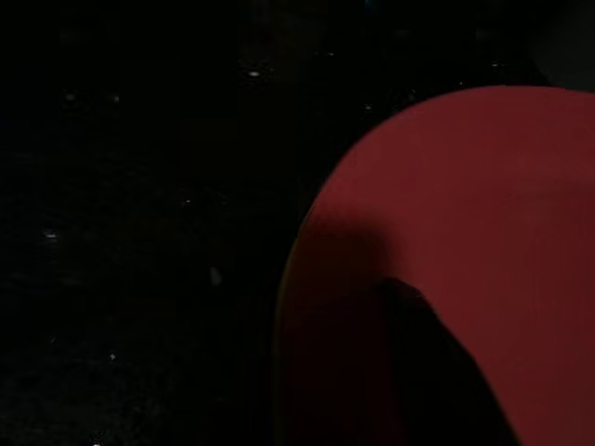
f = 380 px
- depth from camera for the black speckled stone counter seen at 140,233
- 11.9 centimetres
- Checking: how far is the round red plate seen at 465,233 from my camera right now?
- 12.7 centimetres
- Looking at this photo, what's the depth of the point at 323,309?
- 9.3 centimetres
